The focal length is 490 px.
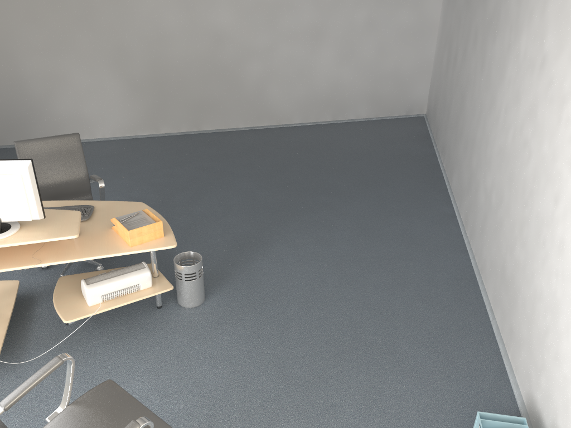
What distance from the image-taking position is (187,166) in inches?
247

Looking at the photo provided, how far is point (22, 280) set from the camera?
4.00 metres

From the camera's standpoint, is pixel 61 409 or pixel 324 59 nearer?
pixel 61 409

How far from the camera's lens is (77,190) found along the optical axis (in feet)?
13.5

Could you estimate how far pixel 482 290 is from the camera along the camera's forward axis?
156 inches

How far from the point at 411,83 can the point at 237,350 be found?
6.33 meters

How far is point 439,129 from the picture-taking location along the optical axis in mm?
6955

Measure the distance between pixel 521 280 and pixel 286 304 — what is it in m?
1.64

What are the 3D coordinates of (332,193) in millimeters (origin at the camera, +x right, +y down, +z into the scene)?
(536, -238, 5626)

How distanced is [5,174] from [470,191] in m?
3.89

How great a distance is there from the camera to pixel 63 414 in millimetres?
2173

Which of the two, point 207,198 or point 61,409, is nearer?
point 61,409

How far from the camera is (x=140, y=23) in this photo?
261 inches

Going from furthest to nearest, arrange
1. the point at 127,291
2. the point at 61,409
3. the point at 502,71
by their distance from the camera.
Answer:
the point at 502,71, the point at 127,291, the point at 61,409

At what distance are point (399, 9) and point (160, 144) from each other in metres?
4.20

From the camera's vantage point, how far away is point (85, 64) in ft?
21.8

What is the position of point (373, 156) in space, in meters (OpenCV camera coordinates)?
(1.20, -0.79, 6.73)

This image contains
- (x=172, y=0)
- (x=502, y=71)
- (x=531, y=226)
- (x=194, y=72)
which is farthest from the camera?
(x=194, y=72)

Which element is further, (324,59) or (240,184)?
(324,59)

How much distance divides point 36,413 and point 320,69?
20.5 feet

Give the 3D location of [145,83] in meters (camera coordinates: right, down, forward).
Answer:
(-1.97, -1.84, 6.99)

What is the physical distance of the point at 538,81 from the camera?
316 centimetres

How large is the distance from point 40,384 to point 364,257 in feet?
8.79
